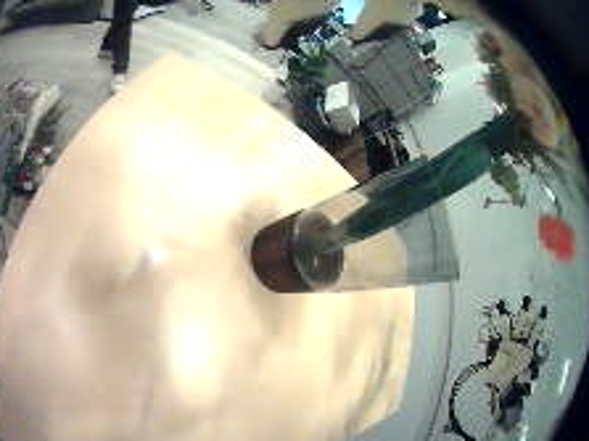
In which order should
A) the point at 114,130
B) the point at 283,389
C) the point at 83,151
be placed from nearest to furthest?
the point at 83,151 < the point at 114,130 < the point at 283,389

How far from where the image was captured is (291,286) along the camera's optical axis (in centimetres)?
25.8

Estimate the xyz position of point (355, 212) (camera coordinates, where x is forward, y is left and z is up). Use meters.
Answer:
(0.185, -0.056, 0.008)

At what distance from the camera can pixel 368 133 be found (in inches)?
71.25

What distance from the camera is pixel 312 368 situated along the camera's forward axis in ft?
1.03

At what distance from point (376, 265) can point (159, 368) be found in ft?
0.86

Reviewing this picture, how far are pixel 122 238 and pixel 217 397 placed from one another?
0.811 feet

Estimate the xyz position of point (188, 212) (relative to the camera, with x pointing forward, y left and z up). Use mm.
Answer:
(246, 141, 16)

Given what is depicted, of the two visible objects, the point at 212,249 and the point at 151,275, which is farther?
the point at 212,249

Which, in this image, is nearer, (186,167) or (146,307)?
(146,307)

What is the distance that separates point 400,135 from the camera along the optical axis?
165.3 centimetres

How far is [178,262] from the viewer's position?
0.21 metres

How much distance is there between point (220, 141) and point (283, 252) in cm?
22.8

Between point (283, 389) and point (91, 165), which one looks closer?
point (91, 165)

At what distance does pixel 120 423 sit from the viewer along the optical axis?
0.08 m

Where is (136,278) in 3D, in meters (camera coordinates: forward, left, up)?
(0.171, 0.179, -0.060)

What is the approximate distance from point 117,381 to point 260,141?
45.9 cm

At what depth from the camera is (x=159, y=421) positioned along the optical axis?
0.387 ft

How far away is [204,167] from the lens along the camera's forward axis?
28.7 centimetres

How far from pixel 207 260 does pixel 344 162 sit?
178.7cm

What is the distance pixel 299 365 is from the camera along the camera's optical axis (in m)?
0.29

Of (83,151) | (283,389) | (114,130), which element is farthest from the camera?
(283,389)

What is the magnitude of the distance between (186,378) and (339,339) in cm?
32.9
